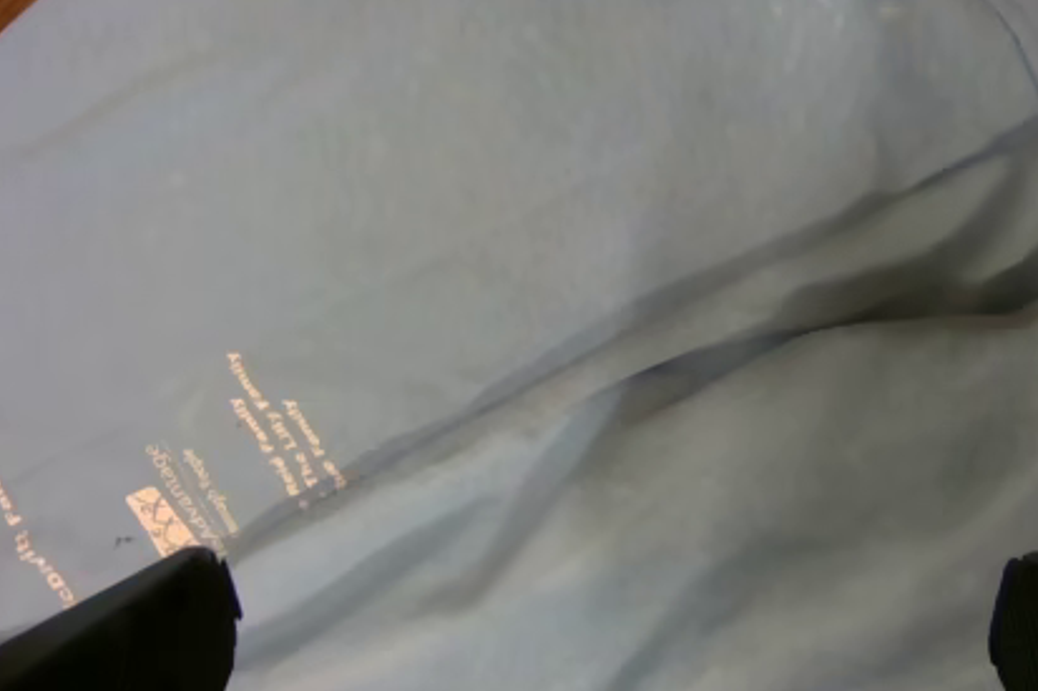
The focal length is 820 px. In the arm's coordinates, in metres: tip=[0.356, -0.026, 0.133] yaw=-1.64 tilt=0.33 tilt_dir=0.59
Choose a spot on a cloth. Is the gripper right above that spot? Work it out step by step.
Cloth: at (529, 239)
Where the gripper would land: (718, 336)
Gap right in the image ≈ -0.057 m
Gap up in the image ≈ 0.026 m
Image right, in the arm's axes = (cos(yaw), sin(yaw)) = (cos(-1.64), sin(-1.64)) = (-0.069, -0.998)
Image up, in the arm's axes = (-sin(yaw), cos(yaw)) = (0.998, -0.069)
Move = gap right × image right + gap up × image up = -0.057 × (-0.069, -0.998) + 0.026 × (0.998, -0.069) = (0.030, 0.055) m
Target = tip + move = (0.356, -0.026) + (0.030, 0.055) = (0.386, 0.029) m
Distance to move = √(0.030² + 0.055²) = 0.063 m
Lined up (within 0.02 m)? 0.063 ≥ 0.02, so no
